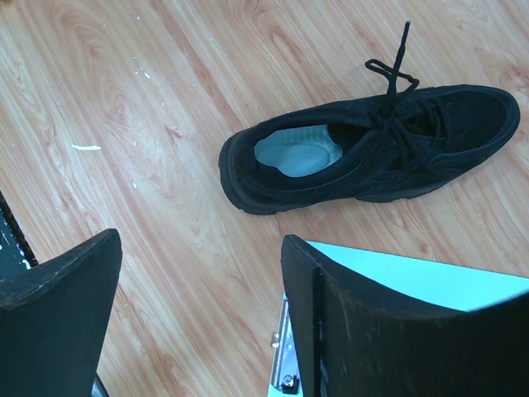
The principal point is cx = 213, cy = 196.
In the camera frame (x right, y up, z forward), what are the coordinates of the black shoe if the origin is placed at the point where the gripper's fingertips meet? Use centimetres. [13.6, 5.6, 13.4]
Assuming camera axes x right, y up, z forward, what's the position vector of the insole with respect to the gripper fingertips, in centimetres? [8.7, 6.2, 19.1]
